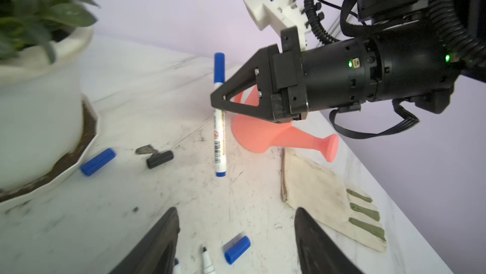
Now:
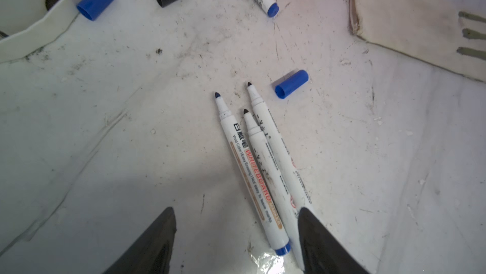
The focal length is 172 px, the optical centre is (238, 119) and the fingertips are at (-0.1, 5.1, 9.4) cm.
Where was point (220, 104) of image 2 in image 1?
[176, 270]
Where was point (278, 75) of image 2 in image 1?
[228, 237]
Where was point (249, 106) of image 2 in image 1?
[201, 272]
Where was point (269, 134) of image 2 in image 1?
out of view
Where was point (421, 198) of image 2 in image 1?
out of view
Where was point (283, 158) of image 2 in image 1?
out of view
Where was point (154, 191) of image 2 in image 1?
out of view
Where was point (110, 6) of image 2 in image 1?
[106, 164]
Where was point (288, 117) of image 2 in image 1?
out of view
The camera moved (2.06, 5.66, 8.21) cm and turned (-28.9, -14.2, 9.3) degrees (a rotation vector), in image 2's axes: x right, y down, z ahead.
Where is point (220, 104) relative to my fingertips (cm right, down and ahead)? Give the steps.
In image 1: (176, 270)
Lens distortion: small, but non-square pixels can throw off triangulation
Depth ≈ 14.9 cm
Right of the camera = (x - centre x) × depth / focal length = (220 - 238) × 14.9 / 172 = -1.6 cm
Down from the camera = (y - centre y) × depth / focal length = (104 - 119) × 14.9 / 172 = -1.3 cm
Offset = (right, down, depth) - fingertips = (-1.6, -1.3, 14.9) - (-0.1, 5.1, 9.4) = (-1.5, -6.4, 5.5) cm
Between the fingers? no
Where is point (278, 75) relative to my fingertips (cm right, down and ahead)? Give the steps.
In image 1: (228, 237)
Lens distortion: small, but non-square pixels can throw off triangulation
Depth ≈ 17.8 cm
Right of the camera ≈ 4.1 cm
Down from the camera ≈ -4.3 cm
Offset = (right, down, depth) - fingertips = (4.1, -4.3, 17.8) - (-0.1, 5.1, 9.4) = (4.2, -9.4, 8.4) cm
Between the fingers? no
